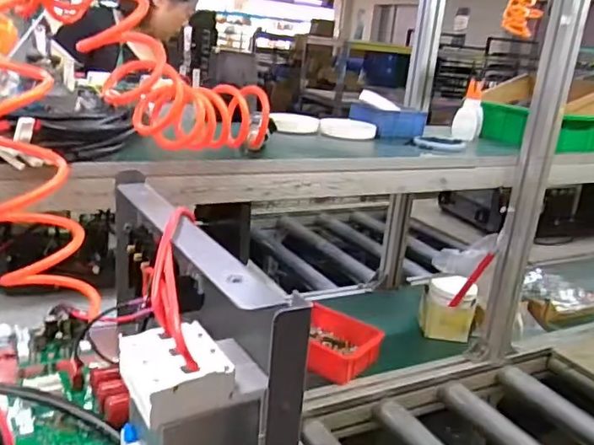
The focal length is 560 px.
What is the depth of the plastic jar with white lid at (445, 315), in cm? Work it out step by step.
Opposite edges: (449, 275), (449, 341)
Real size ≈ 13.8 cm
Size in pixels = 341 − 275 = 66 px
Distance from the camera = focal length × real size / size in pixels = 560 × 13.8 / 66 = 117.1 cm
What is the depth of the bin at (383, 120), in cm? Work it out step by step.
Opposite edges: (348, 116), (424, 127)
Real size ≈ 14.7 cm
Size in pixels = √((424 − 348)² + (127 − 116)²) = 77 px
Distance from the camera = focal length × real size / size in pixels = 560 × 14.7 / 77 = 106.9 cm
